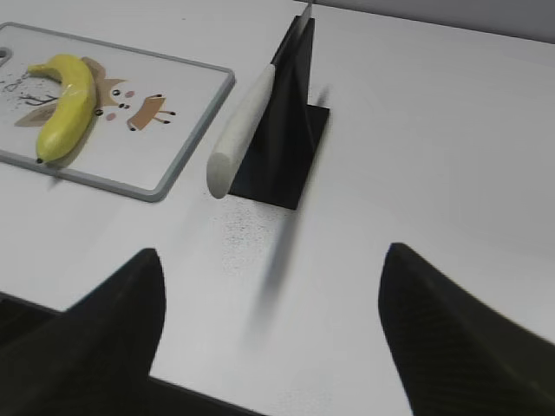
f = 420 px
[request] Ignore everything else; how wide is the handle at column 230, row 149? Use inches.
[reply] Around 0.8 in.
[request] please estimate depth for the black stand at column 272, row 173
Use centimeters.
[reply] Around 42.1 cm.
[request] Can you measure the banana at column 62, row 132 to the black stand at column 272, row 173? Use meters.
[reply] Around 0.225 m.
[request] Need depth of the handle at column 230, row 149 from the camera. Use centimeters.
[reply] Around 28.2 cm.
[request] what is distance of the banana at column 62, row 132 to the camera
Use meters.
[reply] Around 0.447 m.
